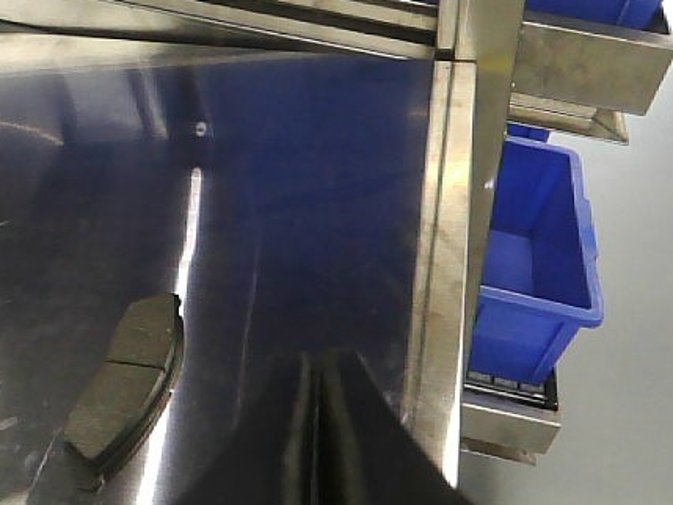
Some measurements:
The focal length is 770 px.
what depth is the spot at pixel 589,272 at
Tell me briefly. Answer: About 106.1 cm from the camera.
Camera distance of the spot at pixel 287,491? Tell me briefly. Answer: Roughly 8.0 cm from the viewpoint.
Where along the depth axis is the spot at pixel 371,118, counting from the camera? Tell me briefly. Answer: About 57.4 cm from the camera.
Is the spot at pixel 262,444 nearer the camera than the spot at pixel 543,165, or is it the reverse? Answer in a sentence. Answer: The spot at pixel 262,444 is closest.
depth from camera for the spot at pixel 132,425
Tell me briefly. Answer: Roughly 36.4 cm.
